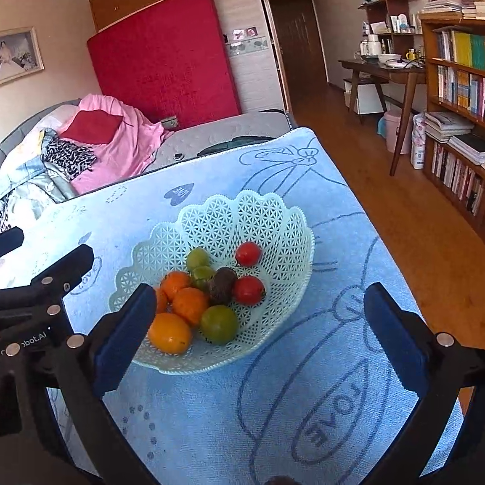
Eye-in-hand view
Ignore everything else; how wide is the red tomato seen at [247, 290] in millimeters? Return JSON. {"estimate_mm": 29}
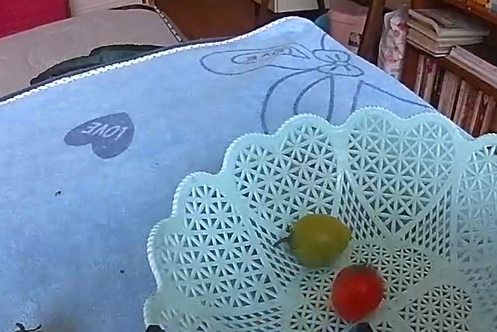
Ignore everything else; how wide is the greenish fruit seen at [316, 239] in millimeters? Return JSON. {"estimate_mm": 30}
